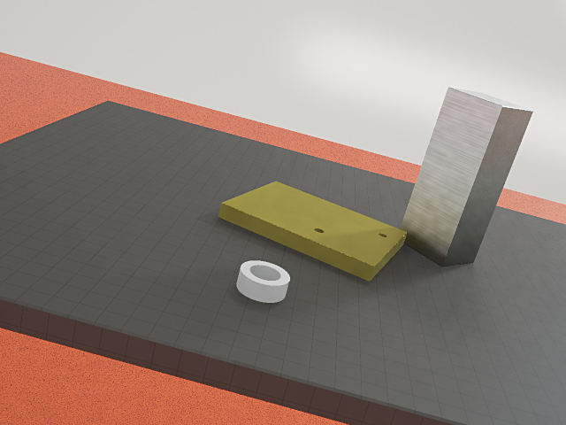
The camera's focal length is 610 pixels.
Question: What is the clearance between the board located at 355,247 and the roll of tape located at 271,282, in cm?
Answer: about 10 centimeters

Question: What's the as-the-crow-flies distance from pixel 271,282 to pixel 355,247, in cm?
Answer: about 17 centimeters

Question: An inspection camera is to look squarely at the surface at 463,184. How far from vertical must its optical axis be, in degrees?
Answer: about 90 degrees

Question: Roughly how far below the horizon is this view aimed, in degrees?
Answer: about 20 degrees

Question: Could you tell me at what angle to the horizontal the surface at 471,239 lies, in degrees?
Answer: about 90 degrees

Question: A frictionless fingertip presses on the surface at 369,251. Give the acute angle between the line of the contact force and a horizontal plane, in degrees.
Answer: about 90 degrees

